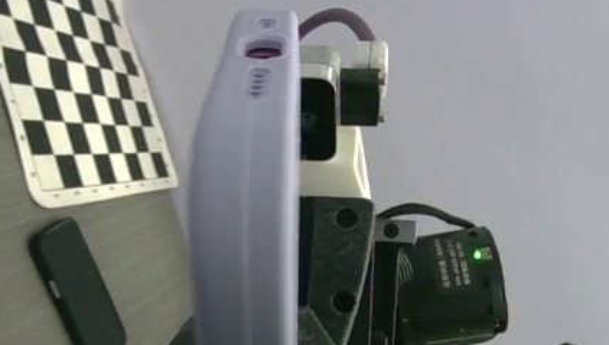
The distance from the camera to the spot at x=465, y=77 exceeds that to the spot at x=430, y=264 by 53.0cm.
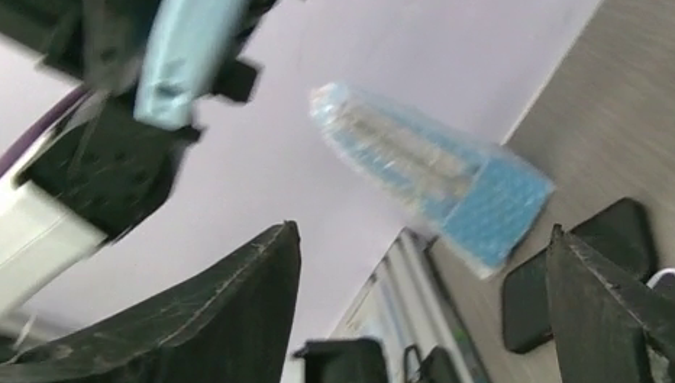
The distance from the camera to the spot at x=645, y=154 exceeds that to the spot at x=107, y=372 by 38.5cm.
